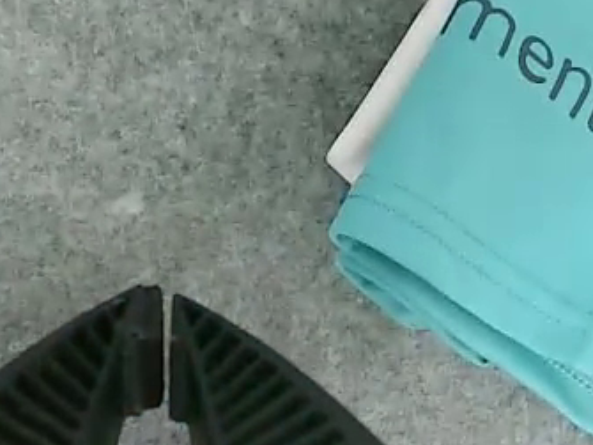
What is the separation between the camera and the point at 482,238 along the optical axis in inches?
8.52

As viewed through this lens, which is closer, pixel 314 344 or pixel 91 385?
pixel 91 385

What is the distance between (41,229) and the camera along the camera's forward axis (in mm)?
241

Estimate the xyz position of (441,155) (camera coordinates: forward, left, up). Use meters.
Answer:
(0.211, -0.037, 0.018)

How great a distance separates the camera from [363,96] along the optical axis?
0.258m

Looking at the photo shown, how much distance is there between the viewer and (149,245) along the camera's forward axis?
0.252 metres

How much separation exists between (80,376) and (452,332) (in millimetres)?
136

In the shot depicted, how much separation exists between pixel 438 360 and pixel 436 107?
113 mm

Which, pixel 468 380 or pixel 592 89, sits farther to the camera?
pixel 468 380

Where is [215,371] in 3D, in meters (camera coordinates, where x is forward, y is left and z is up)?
(0.115, 0.012, -0.021)

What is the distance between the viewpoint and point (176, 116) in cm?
24.3

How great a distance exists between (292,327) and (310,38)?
96 mm

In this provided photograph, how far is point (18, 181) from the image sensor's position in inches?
9.25

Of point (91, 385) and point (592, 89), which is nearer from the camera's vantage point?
point (91, 385)

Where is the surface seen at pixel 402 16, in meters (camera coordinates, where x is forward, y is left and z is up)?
(0.254, -0.034, 0.065)

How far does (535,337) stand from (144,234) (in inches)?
4.65

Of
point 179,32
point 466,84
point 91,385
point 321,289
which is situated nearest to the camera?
point 91,385

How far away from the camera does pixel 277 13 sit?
24.3 cm

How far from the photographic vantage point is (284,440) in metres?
0.100

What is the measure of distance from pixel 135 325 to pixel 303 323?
0.153 meters

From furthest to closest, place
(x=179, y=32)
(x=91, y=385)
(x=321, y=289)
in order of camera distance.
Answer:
1. (x=321, y=289)
2. (x=179, y=32)
3. (x=91, y=385)

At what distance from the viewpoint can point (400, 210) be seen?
206mm

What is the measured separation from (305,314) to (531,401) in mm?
96
